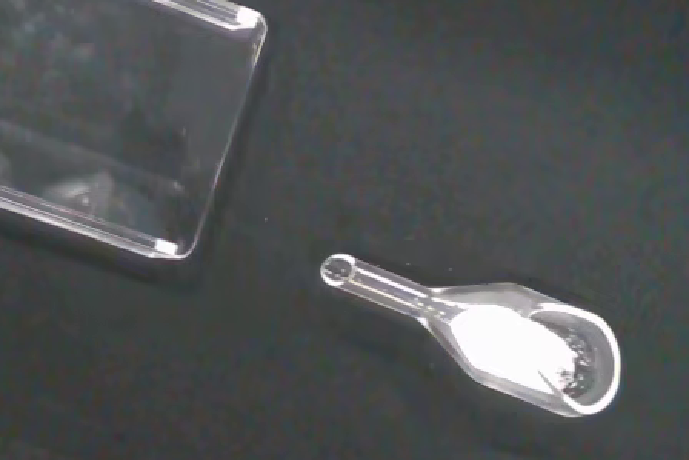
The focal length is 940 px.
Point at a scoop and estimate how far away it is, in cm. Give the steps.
Location: (485, 336)
Edges: (322, 263), (620, 382)
Apparent size = √((620 − 322)² + (382 − 263)²) = 321 px
Physical size ≈ 10.8 cm
Depth = focal length × physical size ÷ apparent size = 940 × 10.8 ÷ 321 = 31.6 cm
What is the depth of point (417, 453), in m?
0.313
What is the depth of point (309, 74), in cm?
34.2
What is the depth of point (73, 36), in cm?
32.7
